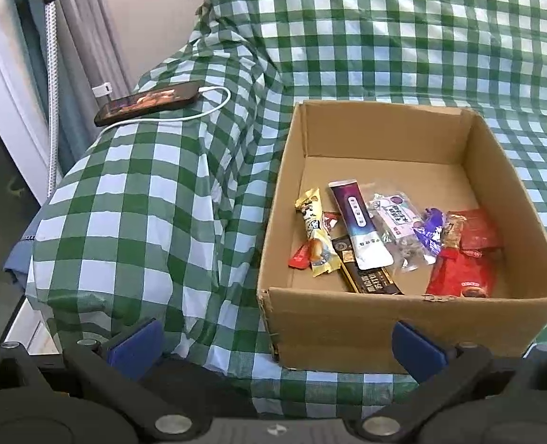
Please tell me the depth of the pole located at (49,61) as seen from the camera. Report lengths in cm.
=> 60.8 cm
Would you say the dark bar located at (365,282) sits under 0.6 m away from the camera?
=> Yes
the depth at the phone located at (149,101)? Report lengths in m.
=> 0.480 m
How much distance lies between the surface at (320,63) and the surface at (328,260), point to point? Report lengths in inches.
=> 20.3 in
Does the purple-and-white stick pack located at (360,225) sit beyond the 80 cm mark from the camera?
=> No
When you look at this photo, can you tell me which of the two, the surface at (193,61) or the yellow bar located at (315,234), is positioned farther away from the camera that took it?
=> The surface at (193,61)
